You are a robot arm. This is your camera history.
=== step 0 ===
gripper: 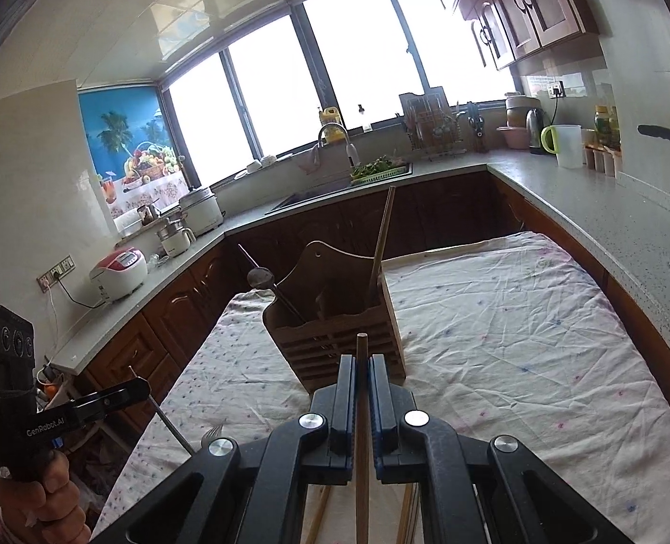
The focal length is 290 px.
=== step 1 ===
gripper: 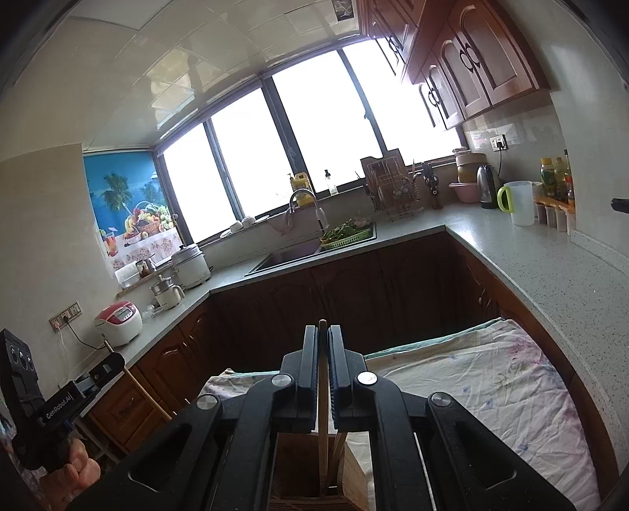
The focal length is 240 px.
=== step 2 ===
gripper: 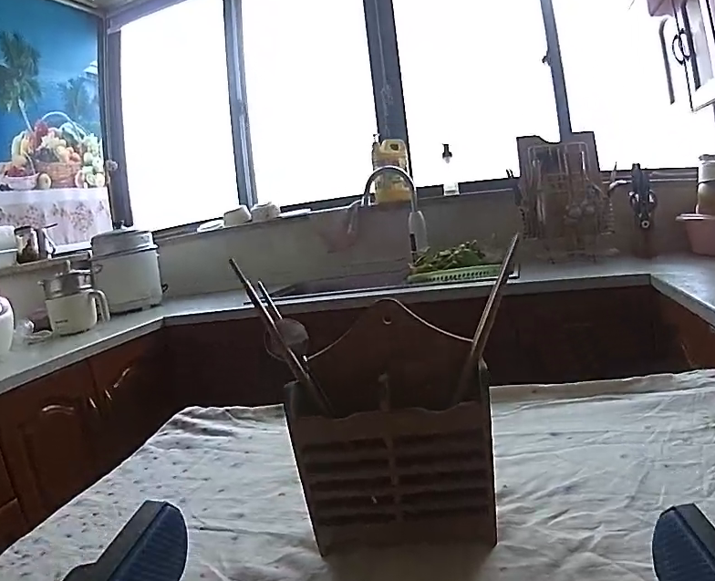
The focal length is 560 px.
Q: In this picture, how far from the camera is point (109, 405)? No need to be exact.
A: 5 feet.
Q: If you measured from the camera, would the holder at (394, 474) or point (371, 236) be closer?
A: The holder at (394, 474).
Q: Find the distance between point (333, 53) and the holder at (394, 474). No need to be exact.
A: 7 feet.
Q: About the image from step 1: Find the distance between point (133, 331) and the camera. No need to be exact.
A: 3 feet.
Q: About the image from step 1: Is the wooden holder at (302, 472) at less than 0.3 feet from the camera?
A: No.
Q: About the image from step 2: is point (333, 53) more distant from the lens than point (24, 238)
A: Yes.
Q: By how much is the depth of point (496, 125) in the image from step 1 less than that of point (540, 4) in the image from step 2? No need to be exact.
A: 3 feet.
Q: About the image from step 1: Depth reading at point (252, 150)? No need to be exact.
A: 6 feet.
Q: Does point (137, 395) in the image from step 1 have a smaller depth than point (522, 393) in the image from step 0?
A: No.
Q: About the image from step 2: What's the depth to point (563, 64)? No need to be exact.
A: 6 feet.
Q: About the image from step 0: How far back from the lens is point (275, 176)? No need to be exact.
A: 6 feet.
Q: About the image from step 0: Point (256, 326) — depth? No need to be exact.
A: 2 feet.
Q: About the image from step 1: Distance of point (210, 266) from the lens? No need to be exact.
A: 7 feet.
